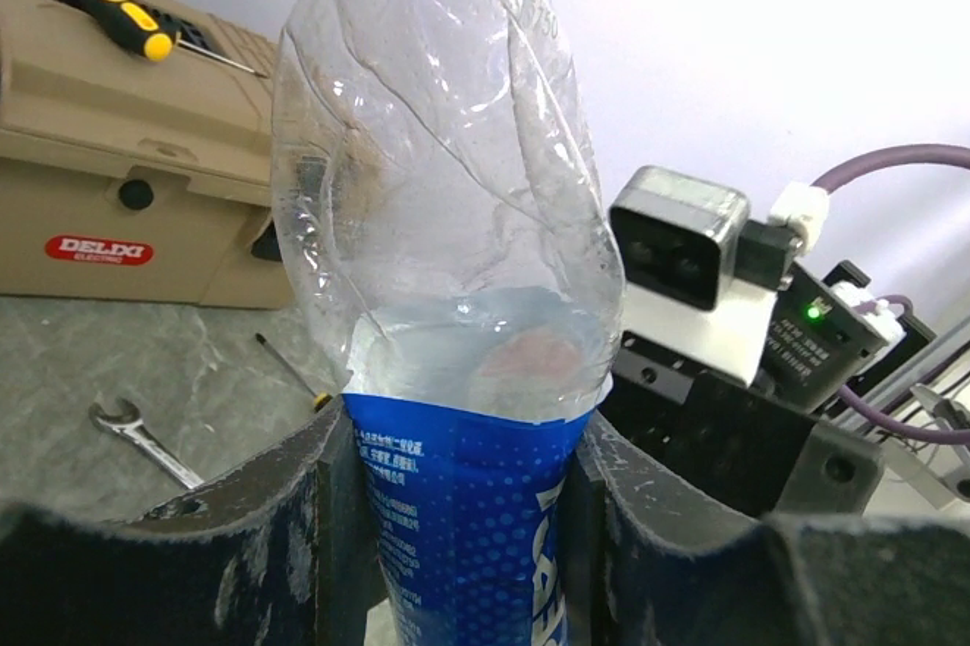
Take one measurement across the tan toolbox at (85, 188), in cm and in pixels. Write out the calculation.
Physical span ≈ 22.2 cm
Edges: (85, 15), (85, 297)
Span in pixels = 297 − 15 = 282 px
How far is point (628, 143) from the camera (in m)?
0.703
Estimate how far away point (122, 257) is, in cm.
52.2
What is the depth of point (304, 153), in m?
0.113
